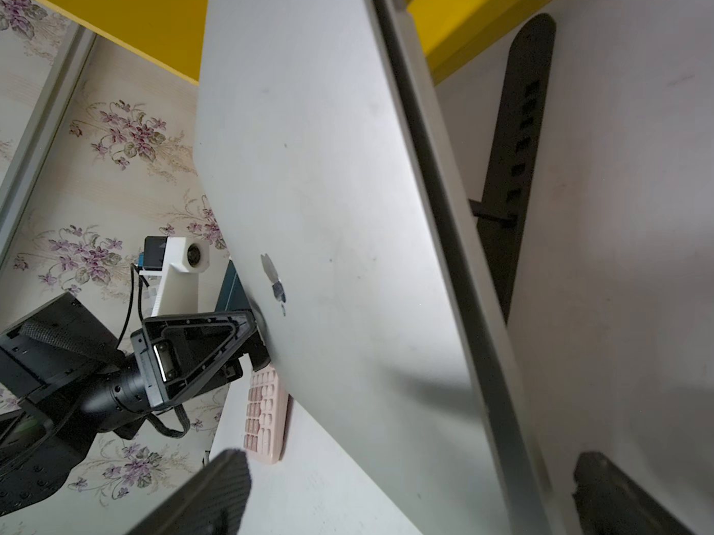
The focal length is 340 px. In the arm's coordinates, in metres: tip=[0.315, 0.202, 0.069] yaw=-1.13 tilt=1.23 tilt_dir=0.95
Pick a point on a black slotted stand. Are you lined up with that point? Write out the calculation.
Black slotted stand: pixel (520, 128)
Spot straight below the gripper: (548, 472)
Offset right in the image ≈ 0.021 m, after correcting for the viewing angle (in raw pixels, the point is left of the landing spot)
Offset up in the image ≈ 0.153 m
Image right, in the arm's axes = (cos(yaw), sin(yaw)) = (cos(-1.13), sin(-1.13)) = (0.427, -0.904)
Image up, in the arm's axes = (-sin(yaw), cos(yaw)) = (0.904, 0.427)
Move = offset right · image right + offset up · image up = 0.021 · (0.427, -0.904) + 0.153 · (0.904, 0.427) = (0.147, 0.046) m
New position = tip + move = (0.315, 0.202) + (0.147, 0.046) = (0.462, 0.248) m
Length of the move = √(0.147² + 0.046²) = 0.154 m
Lined up (within 0.02 m)? 0.154 ≥ 0.02, so no
